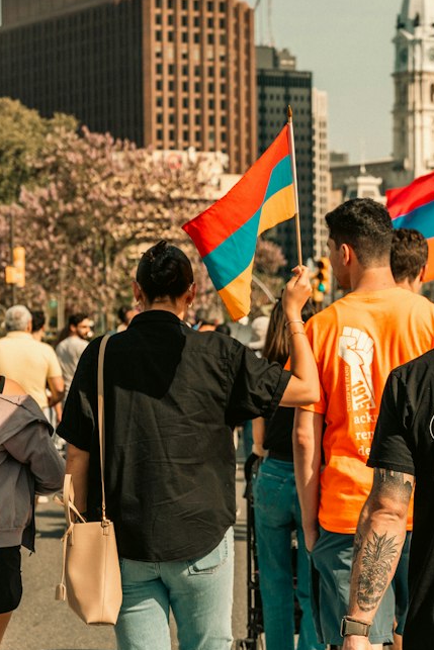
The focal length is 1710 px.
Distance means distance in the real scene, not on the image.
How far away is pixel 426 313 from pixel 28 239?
6209 cm

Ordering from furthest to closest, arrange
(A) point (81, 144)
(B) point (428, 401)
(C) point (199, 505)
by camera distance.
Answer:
(A) point (81, 144)
(C) point (199, 505)
(B) point (428, 401)

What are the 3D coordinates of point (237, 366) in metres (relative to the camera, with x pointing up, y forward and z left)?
(-0.14, 5.95, -0.07)

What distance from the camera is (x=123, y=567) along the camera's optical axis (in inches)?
232

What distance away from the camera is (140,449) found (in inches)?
231

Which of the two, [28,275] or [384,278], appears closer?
[384,278]

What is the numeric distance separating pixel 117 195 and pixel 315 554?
58.3 metres

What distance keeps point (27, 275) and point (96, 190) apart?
5.56 meters

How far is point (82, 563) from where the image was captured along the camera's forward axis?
18.8 feet

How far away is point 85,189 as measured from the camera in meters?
64.5

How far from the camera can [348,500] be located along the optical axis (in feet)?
20.1

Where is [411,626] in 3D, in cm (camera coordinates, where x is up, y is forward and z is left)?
(-78, 439, -50)

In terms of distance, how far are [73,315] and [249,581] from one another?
915 cm

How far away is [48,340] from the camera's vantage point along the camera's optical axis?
5559 cm

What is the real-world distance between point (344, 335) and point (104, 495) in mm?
1055

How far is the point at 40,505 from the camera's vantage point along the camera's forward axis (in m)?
19.7

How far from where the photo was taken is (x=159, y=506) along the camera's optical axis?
5810 mm

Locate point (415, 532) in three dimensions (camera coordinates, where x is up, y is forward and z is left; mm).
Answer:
(-546, 4480, -521)

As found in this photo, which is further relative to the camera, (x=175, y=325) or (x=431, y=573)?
(x=175, y=325)

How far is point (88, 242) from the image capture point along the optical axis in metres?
65.9

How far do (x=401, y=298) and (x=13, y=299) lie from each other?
62.9 meters

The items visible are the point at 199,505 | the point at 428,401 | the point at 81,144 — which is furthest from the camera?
the point at 81,144

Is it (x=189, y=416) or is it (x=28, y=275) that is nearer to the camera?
(x=189, y=416)
